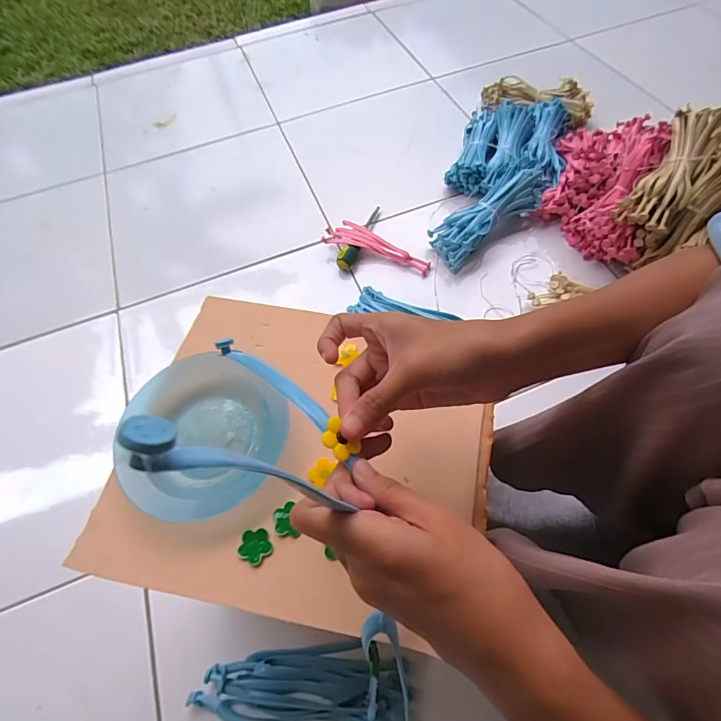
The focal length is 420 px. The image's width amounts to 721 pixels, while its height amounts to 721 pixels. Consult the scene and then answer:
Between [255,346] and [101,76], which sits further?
[101,76]

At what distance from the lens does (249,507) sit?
322mm

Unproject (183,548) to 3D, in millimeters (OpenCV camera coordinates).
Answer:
(-126, 133, 311)

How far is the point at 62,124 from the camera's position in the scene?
1.00 meters

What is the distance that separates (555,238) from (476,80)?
495 millimetres

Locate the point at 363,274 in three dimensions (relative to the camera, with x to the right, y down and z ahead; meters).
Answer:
(0.006, -0.150, 0.717)

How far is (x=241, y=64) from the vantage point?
104.7 centimetres

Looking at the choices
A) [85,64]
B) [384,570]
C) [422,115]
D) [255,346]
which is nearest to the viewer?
[384,570]

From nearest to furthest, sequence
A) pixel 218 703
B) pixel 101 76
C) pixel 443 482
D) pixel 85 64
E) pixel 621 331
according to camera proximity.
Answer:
pixel 621 331
pixel 443 482
pixel 218 703
pixel 101 76
pixel 85 64

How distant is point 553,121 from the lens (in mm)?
765

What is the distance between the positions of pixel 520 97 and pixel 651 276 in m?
0.74

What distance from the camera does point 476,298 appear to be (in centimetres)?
67.3

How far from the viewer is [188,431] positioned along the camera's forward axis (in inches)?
13.55

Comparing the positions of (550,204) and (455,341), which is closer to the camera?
(455,341)

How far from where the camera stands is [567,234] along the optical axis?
2.291 feet

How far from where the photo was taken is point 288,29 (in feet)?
3.44

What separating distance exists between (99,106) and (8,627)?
1.09m

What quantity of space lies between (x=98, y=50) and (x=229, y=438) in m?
1.90

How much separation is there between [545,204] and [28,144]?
1207 mm

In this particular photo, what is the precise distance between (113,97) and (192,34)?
81.8 cm

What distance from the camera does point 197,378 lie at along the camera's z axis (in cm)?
35.3

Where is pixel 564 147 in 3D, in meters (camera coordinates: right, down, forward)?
(0.393, -0.411, 0.781)

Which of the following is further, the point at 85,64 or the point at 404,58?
the point at 85,64
